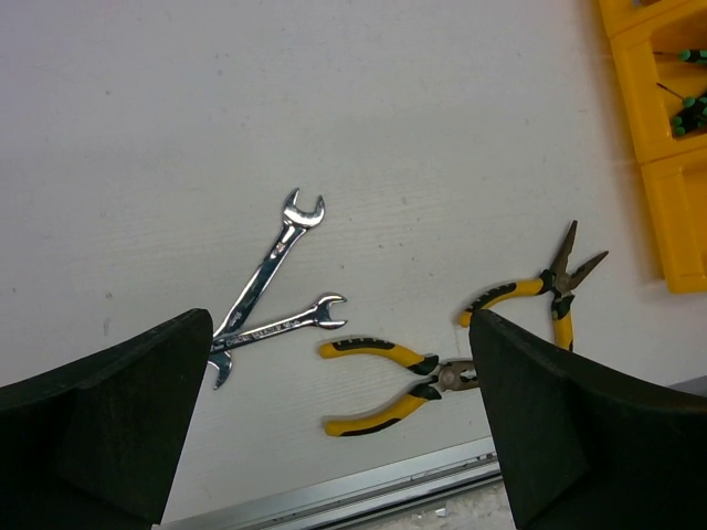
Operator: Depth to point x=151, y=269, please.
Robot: 315 mm
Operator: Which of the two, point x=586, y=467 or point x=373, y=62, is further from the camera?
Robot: point x=373, y=62
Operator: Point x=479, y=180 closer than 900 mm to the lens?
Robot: yep
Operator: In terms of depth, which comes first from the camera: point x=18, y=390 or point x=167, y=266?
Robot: point x=18, y=390
